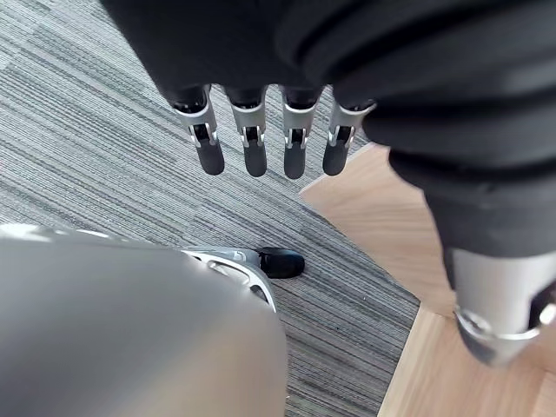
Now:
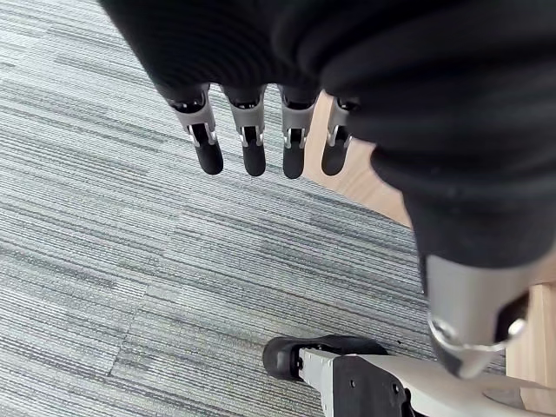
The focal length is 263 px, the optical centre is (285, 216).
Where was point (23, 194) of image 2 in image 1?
[64, 158]
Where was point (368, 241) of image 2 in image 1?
[339, 256]
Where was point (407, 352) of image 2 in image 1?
[341, 335]
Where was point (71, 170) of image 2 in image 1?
[108, 144]
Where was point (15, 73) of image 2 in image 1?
[52, 20]
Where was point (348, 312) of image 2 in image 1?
[310, 303]
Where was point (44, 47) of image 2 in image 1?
out of view
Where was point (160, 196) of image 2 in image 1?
[184, 186]
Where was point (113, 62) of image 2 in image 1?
hidden
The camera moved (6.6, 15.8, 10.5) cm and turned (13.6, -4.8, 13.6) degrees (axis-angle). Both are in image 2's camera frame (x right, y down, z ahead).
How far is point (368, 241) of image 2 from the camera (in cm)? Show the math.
Match in image 1: (339, 256)
Lens distortion: small
Without the rotation = (339, 256) rotated by (-13.6, 4.8, -13.6) degrees = (383, 306)
Shift in y = 306 - 241 = 65 px
Pixels from centre = 306 - 216 = 90 px
Depth = (focal length * move down - pixels from centre * move ahead) / shift = (263 * 15.8 - 90 * 10.5) / 65 = (4155.4 - 945) / 65 = 3210.4 / 65 = 49.4 cm
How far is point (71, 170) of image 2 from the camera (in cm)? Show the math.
Match in image 1: (108, 144)
Lens distortion: small
Without the rotation = (108, 144) rotated by (-13.6, 4.8, -13.6) degrees = (137, 247)
Shift in y = 247 - 170 = 77 px
Pixels from centre = 247 - 216 = 31 px
Depth = (focal length * move down - pixels from centre * move ahead) / shift = (263 * 15.8 - 31 * 10.5) / 77 = (4155.4 - 325.5) / 77 = 3829.9 / 77 = 49.7 cm
